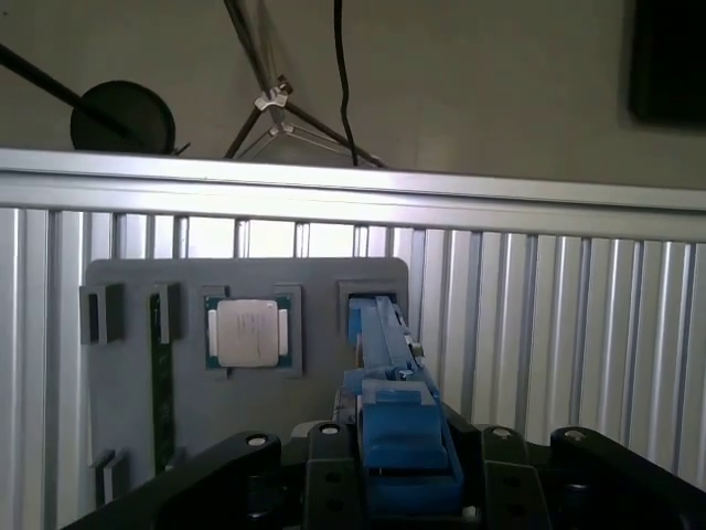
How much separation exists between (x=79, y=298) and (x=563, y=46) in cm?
129.8

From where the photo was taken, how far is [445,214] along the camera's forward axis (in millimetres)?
296

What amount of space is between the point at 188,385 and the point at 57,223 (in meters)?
0.14

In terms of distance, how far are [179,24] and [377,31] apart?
50.2cm

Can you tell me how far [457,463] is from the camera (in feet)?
0.32

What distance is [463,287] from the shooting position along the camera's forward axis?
0.982 ft

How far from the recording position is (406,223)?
294 millimetres

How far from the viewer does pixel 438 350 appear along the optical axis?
0.982ft

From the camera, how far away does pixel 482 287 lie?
30.0 centimetres

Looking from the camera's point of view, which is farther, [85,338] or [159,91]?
[159,91]

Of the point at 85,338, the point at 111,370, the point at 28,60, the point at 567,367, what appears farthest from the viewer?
the point at 28,60

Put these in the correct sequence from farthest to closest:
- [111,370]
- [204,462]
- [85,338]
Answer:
1. [111,370]
2. [85,338]
3. [204,462]

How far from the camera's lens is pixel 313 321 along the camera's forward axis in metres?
0.28

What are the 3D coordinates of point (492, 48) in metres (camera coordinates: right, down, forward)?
(0.362, -0.578, 1.130)

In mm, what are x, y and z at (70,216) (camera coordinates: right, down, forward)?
(-184, -33, 276)

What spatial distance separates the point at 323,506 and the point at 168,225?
0.814ft

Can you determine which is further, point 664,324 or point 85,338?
point 664,324

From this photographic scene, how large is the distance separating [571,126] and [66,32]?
1317 mm

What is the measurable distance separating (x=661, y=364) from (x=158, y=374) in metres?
0.35

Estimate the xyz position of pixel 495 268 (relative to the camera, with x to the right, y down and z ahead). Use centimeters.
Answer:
(9.8, 0.1, 30.1)

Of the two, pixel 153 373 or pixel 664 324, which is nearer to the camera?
pixel 153 373

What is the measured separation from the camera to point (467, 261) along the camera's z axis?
0.980 feet

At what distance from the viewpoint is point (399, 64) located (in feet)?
3.65
